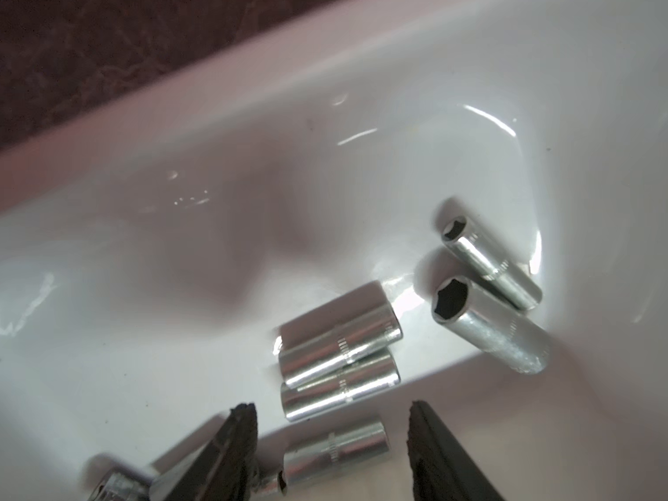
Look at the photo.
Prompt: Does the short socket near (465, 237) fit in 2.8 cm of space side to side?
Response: yes

